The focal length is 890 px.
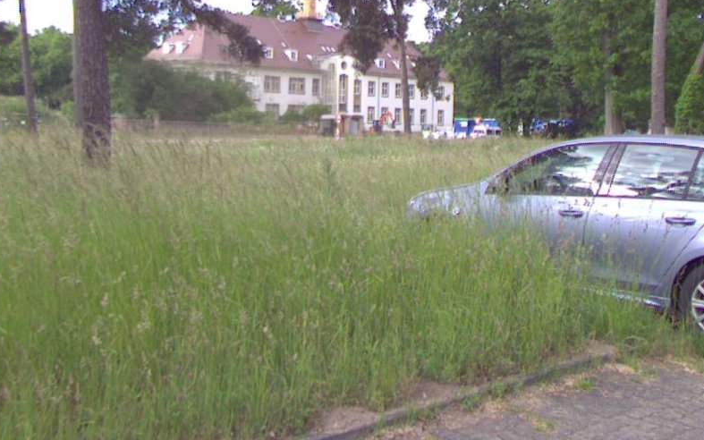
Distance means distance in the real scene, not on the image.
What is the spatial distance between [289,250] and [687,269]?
132 inches

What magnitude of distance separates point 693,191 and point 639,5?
165 feet

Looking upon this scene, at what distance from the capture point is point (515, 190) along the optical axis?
6.13 meters

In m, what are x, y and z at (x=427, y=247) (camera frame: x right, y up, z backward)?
(0.48, -0.16, -5.71)

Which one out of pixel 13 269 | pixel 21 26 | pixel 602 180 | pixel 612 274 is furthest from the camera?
pixel 21 26

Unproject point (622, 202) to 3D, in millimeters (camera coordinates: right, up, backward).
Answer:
(1891, 129, -6326)

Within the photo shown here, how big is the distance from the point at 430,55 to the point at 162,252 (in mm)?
60511

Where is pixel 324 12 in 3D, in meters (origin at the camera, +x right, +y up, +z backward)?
(-0.39, 2.81, -12.32)

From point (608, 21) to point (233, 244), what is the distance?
2055 inches

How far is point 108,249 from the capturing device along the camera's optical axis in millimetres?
4783

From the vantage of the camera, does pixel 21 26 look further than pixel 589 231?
Yes

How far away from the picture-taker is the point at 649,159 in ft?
23.4

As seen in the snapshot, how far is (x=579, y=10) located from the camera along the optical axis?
55.8 meters

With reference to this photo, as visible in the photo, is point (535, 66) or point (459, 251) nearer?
point (459, 251)

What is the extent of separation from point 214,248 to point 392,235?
169 centimetres

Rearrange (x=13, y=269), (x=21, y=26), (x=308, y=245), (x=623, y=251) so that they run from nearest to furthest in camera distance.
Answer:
1. (x=13, y=269)
2. (x=308, y=245)
3. (x=623, y=251)
4. (x=21, y=26)

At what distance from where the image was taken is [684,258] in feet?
21.6

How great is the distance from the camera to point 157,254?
4.57m

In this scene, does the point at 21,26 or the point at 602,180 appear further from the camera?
the point at 21,26

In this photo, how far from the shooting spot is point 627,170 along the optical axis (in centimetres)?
712

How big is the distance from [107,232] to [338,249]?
4.47 ft

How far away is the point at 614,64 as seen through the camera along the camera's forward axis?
55.6 metres

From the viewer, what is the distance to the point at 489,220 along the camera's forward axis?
6125mm
